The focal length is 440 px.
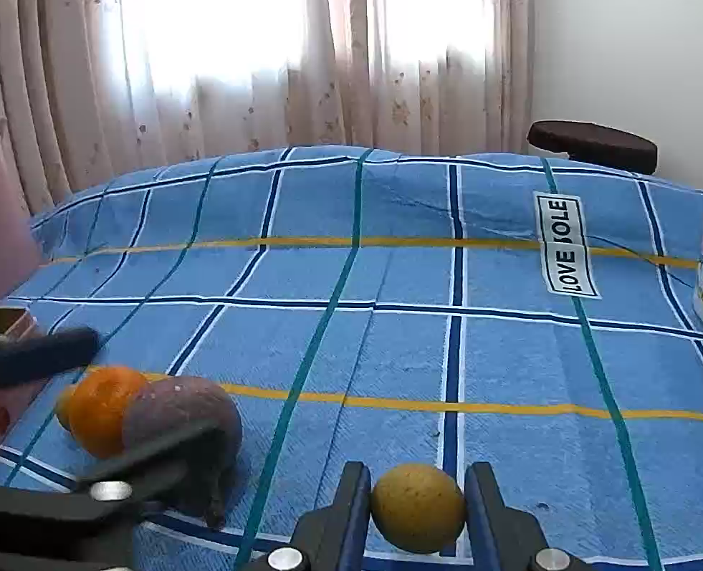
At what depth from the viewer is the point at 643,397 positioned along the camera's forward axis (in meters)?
0.174

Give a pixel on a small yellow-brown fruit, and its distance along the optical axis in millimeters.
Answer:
[417,509], 102 millimeters

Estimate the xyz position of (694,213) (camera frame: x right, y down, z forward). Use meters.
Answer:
(0.269, -0.072, 0.272)

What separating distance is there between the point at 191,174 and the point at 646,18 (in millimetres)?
2338

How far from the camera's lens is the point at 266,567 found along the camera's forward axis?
0.068 metres

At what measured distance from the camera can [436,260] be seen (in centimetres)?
30.5

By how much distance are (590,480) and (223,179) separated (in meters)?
0.383

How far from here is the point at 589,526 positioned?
12.2 cm

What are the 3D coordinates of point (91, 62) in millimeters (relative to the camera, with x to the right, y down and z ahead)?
(-658, -580, 855)

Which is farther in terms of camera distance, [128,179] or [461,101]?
[461,101]

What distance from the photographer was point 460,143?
1.960 metres

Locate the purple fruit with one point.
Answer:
(178, 419)

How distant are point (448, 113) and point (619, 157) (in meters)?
0.780

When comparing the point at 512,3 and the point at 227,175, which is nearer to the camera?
the point at 227,175

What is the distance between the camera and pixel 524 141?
2194 mm

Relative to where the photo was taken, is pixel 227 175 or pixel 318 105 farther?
pixel 318 105

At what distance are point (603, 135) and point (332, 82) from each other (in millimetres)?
1246

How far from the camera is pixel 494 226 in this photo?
311 millimetres

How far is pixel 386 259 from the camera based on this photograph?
315mm
